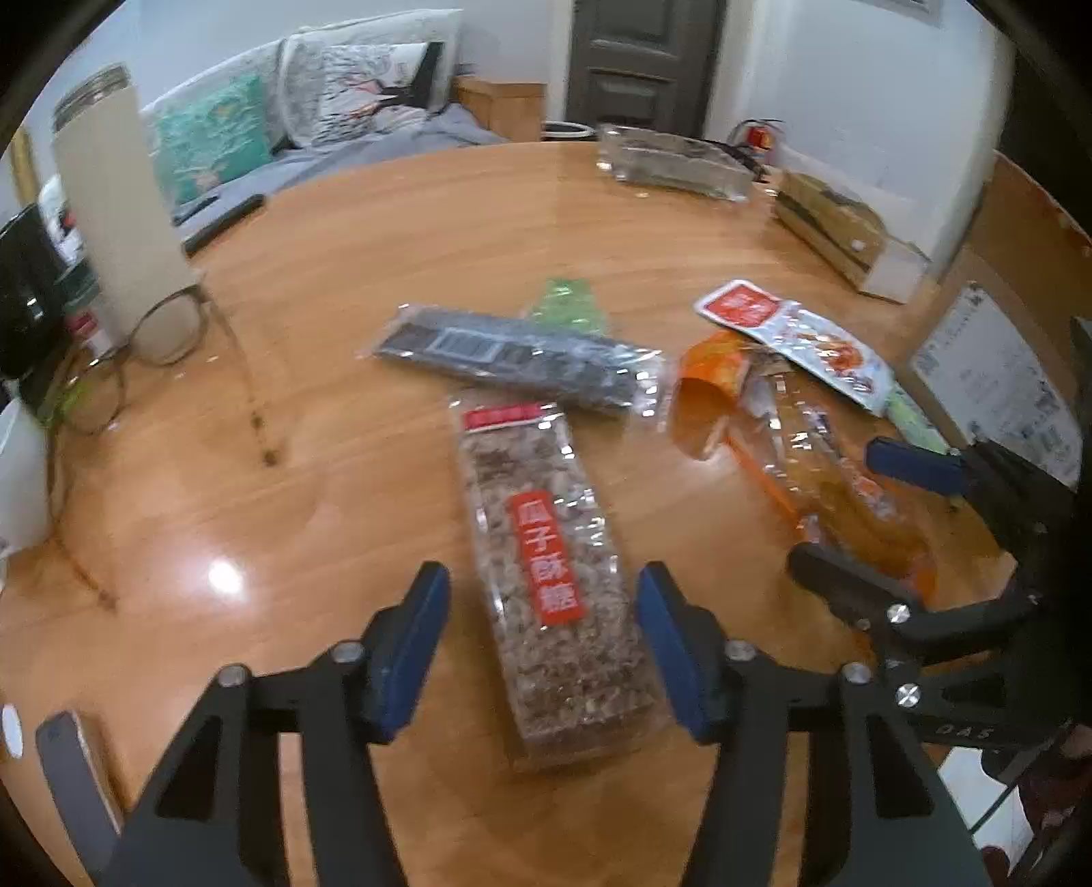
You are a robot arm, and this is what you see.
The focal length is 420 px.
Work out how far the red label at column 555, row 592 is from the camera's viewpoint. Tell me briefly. 11.8 cm from the camera.
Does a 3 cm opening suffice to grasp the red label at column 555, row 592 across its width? Yep.
